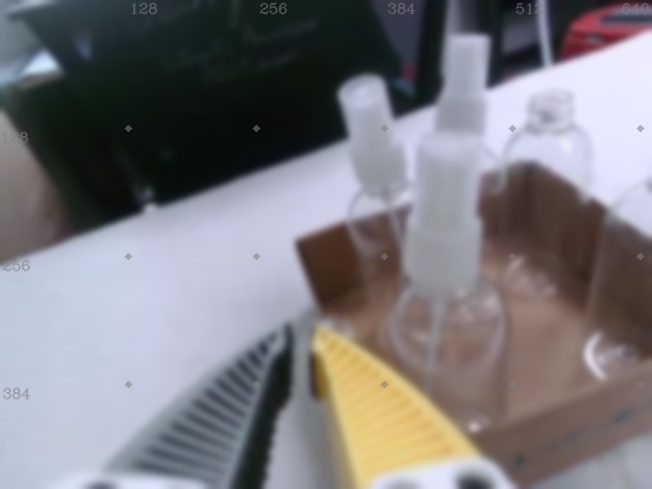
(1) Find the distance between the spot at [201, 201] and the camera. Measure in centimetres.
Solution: 37.3 cm or so.
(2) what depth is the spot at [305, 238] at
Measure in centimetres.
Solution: I'd say 24.2 cm.
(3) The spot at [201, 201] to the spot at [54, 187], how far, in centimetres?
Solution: Around 49.5 cm, point to point.
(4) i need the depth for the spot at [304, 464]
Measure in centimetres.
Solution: It's roughly 20.7 cm from the lens.
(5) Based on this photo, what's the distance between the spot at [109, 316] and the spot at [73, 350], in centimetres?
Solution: approx 2.9 cm
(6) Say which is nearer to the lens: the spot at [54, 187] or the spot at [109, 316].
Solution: The spot at [109, 316] is closer.
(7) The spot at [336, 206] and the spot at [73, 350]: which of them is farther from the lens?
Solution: It's the spot at [336, 206].
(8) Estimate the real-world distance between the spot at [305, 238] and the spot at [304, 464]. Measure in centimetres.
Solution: Looks like 10.8 cm.
